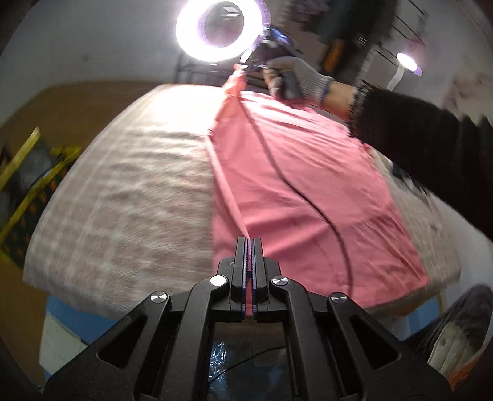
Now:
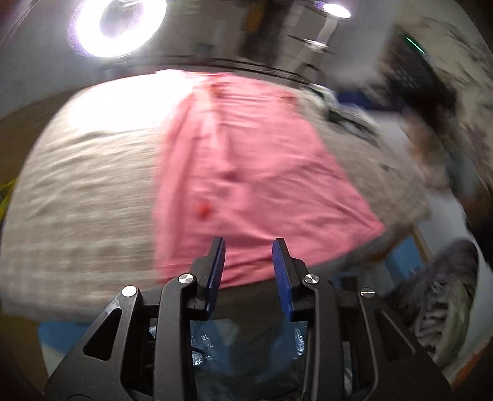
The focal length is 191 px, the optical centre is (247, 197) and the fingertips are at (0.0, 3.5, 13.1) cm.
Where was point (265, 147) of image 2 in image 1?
[352, 194]
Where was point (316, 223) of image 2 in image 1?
[386, 269]
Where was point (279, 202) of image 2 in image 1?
[363, 247]
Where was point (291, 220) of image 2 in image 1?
[371, 264]
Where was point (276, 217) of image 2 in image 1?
[360, 259]
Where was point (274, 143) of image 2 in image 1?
[359, 191]
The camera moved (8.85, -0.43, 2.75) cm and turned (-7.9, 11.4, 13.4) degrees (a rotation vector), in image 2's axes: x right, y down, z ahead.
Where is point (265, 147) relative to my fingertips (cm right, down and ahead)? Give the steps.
In image 1: (352, 194)
Lens distortion: too large to triangulate
Depth ≈ 31.3 cm
Right of the camera ≈ 3.0 cm
Down from the camera ≈ -8.4 cm
From the fingertips = (right, down, depth) - fingertips = (3.0, -8.4, 31.3) - (0.0, 3.5, 13.1) = (3.0, -11.9, 18.2) cm
If I closed now, would that point be between the fingertips? no
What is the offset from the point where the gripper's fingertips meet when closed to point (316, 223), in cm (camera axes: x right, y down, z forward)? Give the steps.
In image 1: (386, 269)
Lens distortion: too large to triangulate
Depth ≈ 23.9 cm
Right of the camera ≈ 9.2 cm
Down from the camera ≈ 3.4 cm
From the fingertips = (right, down, depth) - fingertips = (9.2, 3.4, 23.9) - (0.0, 3.5, 13.1) = (9.2, -0.1, 10.8) cm
If I closed now, would that point be between the fingertips? no
